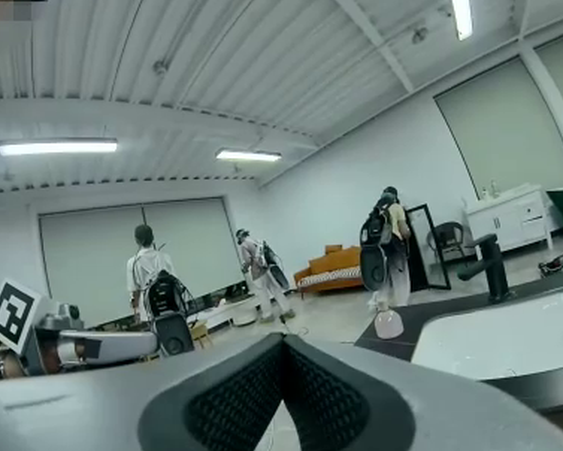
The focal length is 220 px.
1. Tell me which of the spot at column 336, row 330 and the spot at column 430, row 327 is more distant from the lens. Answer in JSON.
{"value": "spot at column 336, row 330"}
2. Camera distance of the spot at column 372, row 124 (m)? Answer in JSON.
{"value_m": 3.45}
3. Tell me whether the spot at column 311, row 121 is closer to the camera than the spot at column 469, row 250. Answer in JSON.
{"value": false}
